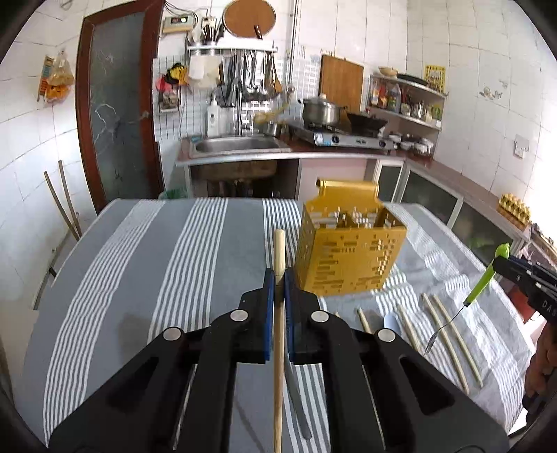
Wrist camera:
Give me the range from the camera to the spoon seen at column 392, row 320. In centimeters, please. 27.2 centimeters
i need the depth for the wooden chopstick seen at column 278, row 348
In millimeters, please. 103 millimeters
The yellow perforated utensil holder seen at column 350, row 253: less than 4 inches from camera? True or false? False
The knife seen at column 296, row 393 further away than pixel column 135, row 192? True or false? False
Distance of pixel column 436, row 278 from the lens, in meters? 0.354 meters
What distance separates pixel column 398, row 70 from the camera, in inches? 60.3 inches
